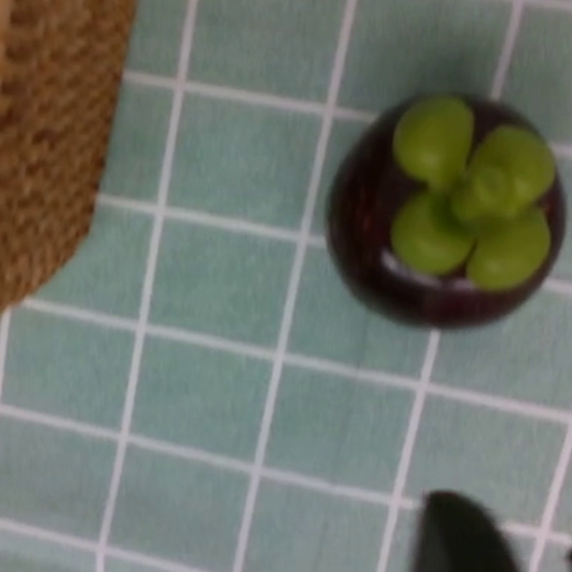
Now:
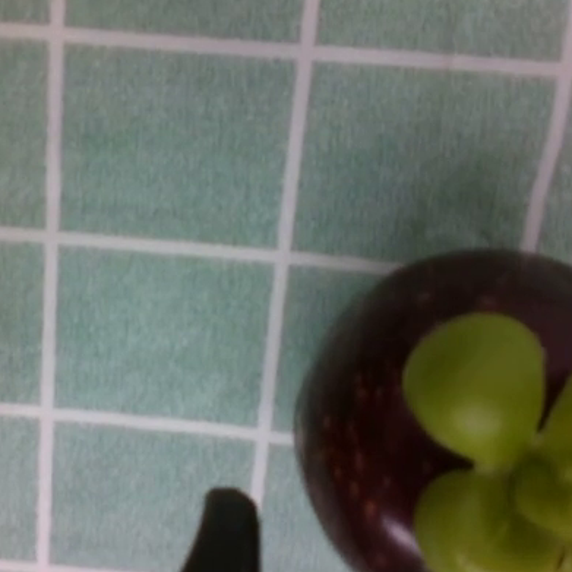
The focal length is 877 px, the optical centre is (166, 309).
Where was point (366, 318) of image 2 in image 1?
[377, 122]
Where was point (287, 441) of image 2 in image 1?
[318, 242]
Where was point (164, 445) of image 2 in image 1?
[236, 239]
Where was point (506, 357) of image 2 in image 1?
[452, 118]
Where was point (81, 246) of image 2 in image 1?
[198, 93]
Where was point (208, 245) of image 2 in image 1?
[281, 98]
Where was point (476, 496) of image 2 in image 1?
[428, 204]
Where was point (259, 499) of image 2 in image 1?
[295, 286]
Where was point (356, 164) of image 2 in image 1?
[383, 49]
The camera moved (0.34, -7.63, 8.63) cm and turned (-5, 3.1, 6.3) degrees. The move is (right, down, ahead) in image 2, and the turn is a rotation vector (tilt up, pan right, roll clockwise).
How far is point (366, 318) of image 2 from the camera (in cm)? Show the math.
Match in image 1: (377, 122)
Lens distortion: small
Without the rotation = (377, 122) rotated by (5, -3.1, -6.3) degrees = (306, 23)
Shift in y = 23 − 318 = -295 px
Pixels from centre = 23 − 309 = -286 px
Depth = (focal length × move down − pixels from centre × move ahead) ÷ shift = (877 × (-7.63) − (-286) × 8.63) ÷ (-295) = (-6691.51 − (-2468.18)) ÷ (-295) = -4223.33 ÷ (-295) = 14.3 cm
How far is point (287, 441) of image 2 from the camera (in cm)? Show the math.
Match in image 1: (318, 242)
Lens distortion: small
Without the rotation = (318, 242) rotated by (5, -3.1, -6.3) degrees = (259, 151)
Shift in y = 151 − 441 = -290 px
Pixels from centre = 151 − 309 = -158 px
Depth = (focal length × move down − pixels from centre × move ahead) ÷ shift = (877 × (-7.63) − (-158) × 8.63) ÷ (-290) = (-6691.51 − (-1363.54)) ÷ (-290) = -5327.97 ÷ (-290) = 18.4 cm
